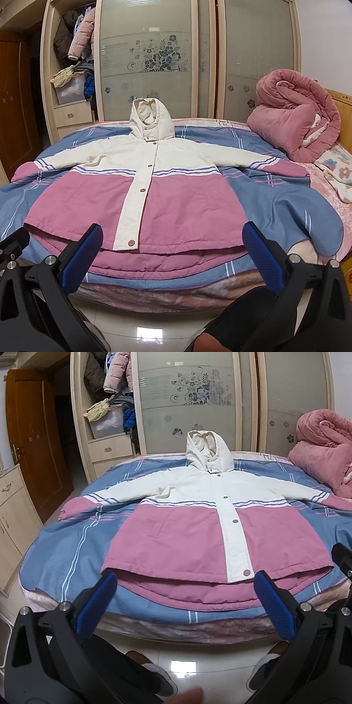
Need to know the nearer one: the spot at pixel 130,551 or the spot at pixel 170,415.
the spot at pixel 130,551
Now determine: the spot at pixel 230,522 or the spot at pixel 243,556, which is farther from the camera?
the spot at pixel 230,522
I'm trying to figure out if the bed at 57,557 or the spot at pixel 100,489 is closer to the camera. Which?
the bed at 57,557
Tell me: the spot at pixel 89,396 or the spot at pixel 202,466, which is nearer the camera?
the spot at pixel 202,466
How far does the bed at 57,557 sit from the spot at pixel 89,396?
158.0 cm
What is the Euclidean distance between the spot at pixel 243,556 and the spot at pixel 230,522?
12.0 cm
